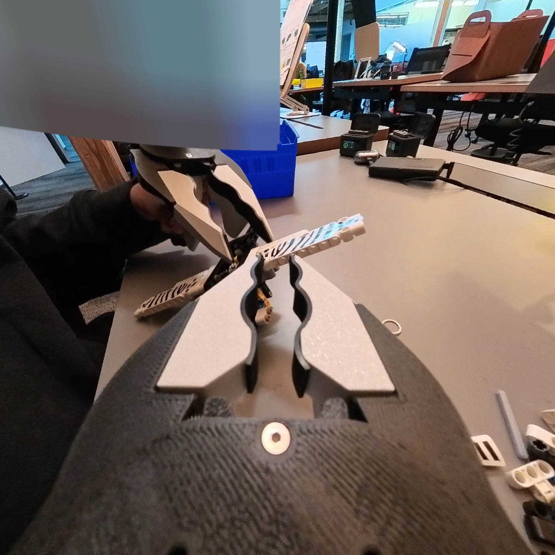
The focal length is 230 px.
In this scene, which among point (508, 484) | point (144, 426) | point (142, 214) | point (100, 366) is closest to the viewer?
point (144, 426)

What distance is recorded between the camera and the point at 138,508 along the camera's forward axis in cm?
4.1

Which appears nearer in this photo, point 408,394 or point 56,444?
point 408,394

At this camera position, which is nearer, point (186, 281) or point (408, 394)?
point (408, 394)

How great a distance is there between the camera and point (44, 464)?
0.151 metres

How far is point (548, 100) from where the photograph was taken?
3.796 ft

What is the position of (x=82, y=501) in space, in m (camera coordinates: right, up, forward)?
(-0.036, -0.041, 0.042)

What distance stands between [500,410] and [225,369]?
19.8 centimetres

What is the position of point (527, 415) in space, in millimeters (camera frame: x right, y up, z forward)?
(165, -91, 154)

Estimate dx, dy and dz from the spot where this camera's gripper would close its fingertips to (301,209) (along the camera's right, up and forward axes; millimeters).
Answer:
(42, 106, 258)

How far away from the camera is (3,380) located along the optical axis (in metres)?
0.167

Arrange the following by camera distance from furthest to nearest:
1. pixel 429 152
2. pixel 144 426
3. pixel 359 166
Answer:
pixel 429 152 → pixel 359 166 → pixel 144 426

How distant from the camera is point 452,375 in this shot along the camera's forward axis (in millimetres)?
177

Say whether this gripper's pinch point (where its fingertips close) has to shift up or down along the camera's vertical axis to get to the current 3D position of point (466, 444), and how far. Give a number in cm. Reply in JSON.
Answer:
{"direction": "down", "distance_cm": 5.2}

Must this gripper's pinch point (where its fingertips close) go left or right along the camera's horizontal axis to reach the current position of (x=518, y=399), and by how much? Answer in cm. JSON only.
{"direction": "right", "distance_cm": 16.7}

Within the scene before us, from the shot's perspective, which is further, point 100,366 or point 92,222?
point 92,222

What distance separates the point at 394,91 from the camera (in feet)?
6.427

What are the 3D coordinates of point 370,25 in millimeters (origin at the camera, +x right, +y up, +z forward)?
(790, 2134, 1973)

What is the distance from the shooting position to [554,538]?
0.359 feet

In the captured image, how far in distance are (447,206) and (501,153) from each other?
9.984ft

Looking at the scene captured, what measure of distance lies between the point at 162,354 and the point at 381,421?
0.064 meters

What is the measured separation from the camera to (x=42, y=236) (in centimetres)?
27.7

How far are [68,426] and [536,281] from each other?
1.445 feet

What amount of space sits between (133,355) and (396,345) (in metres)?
0.084

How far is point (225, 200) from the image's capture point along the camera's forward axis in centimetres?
23.9

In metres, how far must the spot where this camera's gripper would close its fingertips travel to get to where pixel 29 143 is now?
5.190

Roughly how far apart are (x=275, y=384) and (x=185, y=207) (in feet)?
0.520
